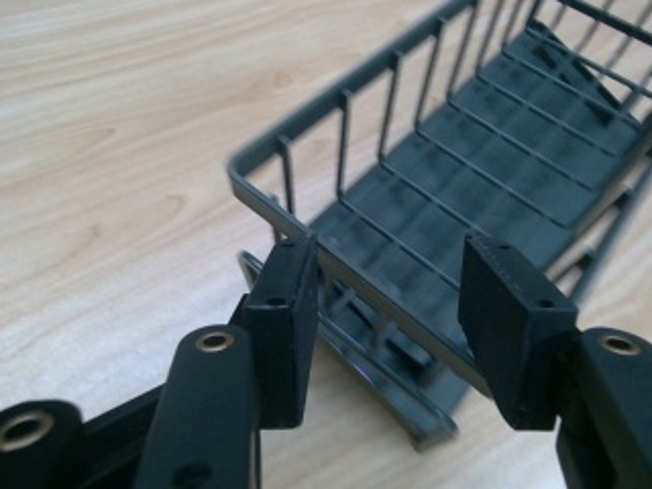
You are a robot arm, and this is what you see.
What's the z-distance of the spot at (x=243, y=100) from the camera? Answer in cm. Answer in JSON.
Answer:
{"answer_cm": 27.3}
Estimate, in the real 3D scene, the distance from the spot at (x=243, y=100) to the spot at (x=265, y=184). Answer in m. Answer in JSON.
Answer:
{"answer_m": 0.066}
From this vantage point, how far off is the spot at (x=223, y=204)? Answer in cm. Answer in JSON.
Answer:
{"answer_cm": 23.5}
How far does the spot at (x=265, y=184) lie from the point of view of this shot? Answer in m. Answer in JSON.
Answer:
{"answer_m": 0.242}
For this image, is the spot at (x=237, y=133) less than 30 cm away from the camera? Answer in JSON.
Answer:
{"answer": true}
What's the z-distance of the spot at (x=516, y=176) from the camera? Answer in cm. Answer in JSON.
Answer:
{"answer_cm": 22.3}
